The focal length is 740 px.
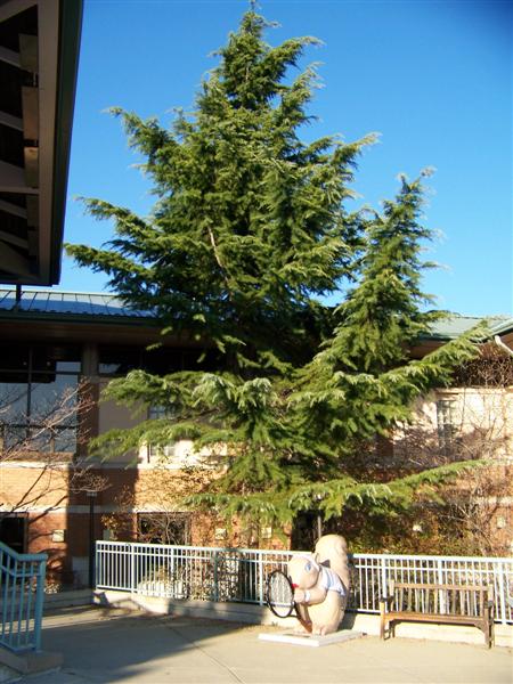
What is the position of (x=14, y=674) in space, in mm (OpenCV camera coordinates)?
(-2663, 3653, 8086)

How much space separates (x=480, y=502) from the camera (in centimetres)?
1673

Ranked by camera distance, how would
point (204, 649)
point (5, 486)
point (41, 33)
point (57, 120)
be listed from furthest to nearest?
1. point (5, 486)
2. point (204, 649)
3. point (57, 120)
4. point (41, 33)

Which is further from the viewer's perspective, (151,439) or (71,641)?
(151,439)

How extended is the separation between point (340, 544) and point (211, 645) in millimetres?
2405

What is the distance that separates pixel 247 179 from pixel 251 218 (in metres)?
0.81

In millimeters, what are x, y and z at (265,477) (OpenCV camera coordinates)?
(152, 2398, 13055)

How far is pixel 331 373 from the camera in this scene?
42.5ft

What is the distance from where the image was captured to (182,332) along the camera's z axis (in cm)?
1564

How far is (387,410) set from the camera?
41.2 ft

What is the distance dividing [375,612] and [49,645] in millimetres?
4949

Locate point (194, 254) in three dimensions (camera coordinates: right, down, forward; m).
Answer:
(-1.15, -1.62, 13.67)

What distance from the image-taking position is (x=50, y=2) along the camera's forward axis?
21.2 ft

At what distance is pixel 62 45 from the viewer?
688 cm

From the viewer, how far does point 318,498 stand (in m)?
13.4

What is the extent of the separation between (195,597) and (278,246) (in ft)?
22.6

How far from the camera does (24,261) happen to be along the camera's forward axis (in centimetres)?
1339

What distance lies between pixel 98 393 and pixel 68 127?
1168cm

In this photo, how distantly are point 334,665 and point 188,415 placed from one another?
21.3 feet

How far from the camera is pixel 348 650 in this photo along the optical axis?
999 centimetres

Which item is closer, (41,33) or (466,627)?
(41,33)

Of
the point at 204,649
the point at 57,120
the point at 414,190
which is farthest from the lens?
the point at 414,190

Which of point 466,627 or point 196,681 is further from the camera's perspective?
point 466,627
